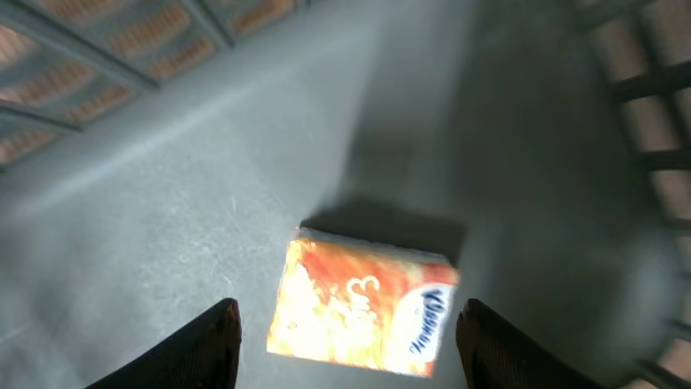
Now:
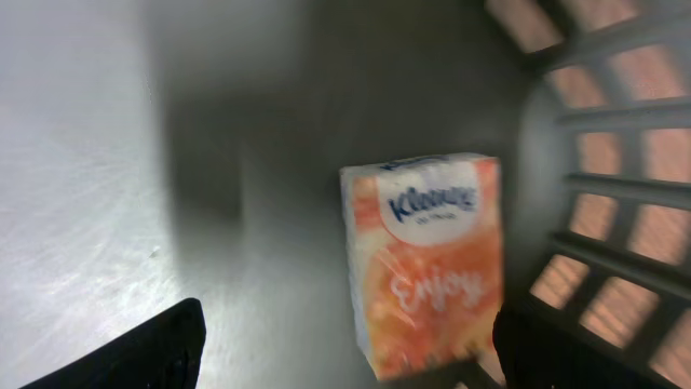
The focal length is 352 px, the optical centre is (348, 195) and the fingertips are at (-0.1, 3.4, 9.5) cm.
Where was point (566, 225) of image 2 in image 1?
[655, 358]
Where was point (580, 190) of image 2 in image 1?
[677, 335]
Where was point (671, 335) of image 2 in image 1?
out of view
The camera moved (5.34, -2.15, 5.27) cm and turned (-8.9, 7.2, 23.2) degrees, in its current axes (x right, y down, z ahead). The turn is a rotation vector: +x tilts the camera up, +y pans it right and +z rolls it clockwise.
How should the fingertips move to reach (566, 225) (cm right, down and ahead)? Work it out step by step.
Same point in image 1: (655, 358)
Lens distortion: small
Without the rotation = (655, 358) rotated by (8.9, -7.2, -23.2) degrees = (601, 178)
Shift in y = 178 − 225 = -47 px
Pixels from centre = 178 − 195 = -17 px
Depth = (focal length × move down − pixels from centre × move ahead) ÷ shift = (352 × (-2.15) − (-17) × 5.27) ÷ (-47) = (-756.8 − (-89.59)) ÷ (-47) = -667.21 ÷ (-47) = 14.2 cm
Right of the camera = (x − centre x) × depth ÷ focal length = (566 − 348) × 14.2 ÷ 352 = 8.8 cm
Down from the camera = (y − centre y) × depth ÷ focal length = (225 − 195) × 14.2 ÷ 352 = 1.2 cm
From the fingertips = (right, down, depth) − fingertips = (8.8, 1.2, 14.2) − (-0.1, 3.4, 9.5) = (8.9, -2.2, 4.7) cm
If I closed now, would that point be between the fingertips? no
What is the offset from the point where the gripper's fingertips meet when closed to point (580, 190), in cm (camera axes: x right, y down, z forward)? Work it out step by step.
Same point in image 1: (677, 335)
Lens distortion: small
Without the rotation = (677, 335) rotated by (8.9, -7.2, -23.2) degrees = (612, 152)
Shift in y = 152 − 190 = -38 px
Pixels from centre = 152 − 195 = -43 px
Depth = (focal length × move down − pixels from centre × move ahead) ÷ shift = (352 × (-2.15) − (-43) × 5.27) ÷ (-38) = (-756.8 − (-226.61)) ÷ (-38) = -530.19 ÷ (-38) = 14.0 cm
Right of the camera = (x − centre x) × depth ÷ focal length = (580 − 348) × 14.0 ÷ 352 = 9.2 cm
Down from the camera = (y − centre y) × depth ÷ focal length = (190 − 195) × 14.0 ÷ 352 = -0.2 cm
From the fingertips = (right, down, depth) − fingertips = (9.2, -0.2, 14.0) − (-0.1, 3.4, 9.5) = (9.3, -3.6, 4.5) cm
If I closed now, would that point be between the fingertips? no
